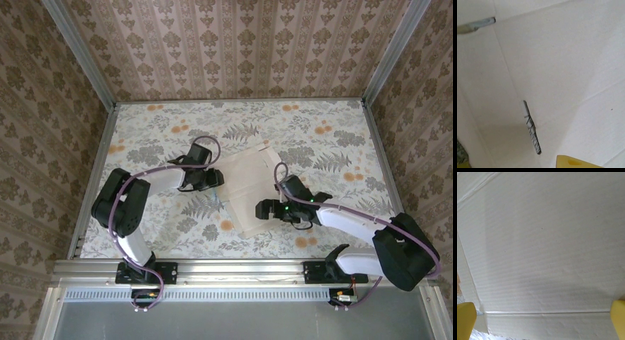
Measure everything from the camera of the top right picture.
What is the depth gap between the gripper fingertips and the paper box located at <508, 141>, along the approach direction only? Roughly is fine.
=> about 2 centimetres
